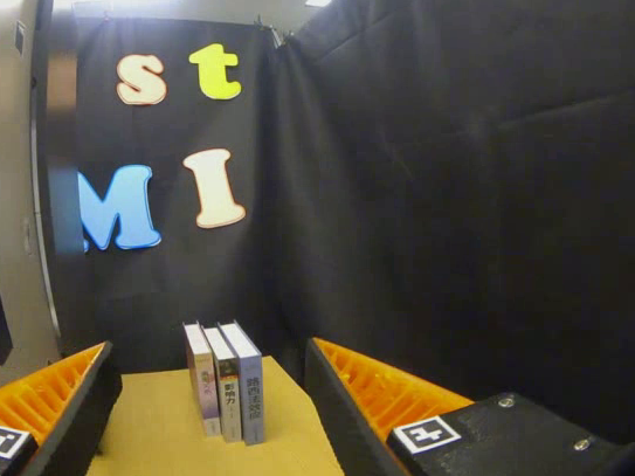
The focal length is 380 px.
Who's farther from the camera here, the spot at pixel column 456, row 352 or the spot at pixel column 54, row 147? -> the spot at pixel column 456, row 352
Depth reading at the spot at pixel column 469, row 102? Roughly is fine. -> about 67 cm
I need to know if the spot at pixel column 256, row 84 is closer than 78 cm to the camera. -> no
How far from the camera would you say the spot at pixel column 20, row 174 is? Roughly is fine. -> about 30 cm
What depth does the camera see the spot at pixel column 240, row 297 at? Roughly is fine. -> about 113 cm
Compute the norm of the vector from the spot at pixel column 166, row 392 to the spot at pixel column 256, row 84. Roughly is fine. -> about 115 cm
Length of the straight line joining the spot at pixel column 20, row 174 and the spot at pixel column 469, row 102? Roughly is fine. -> about 76 cm
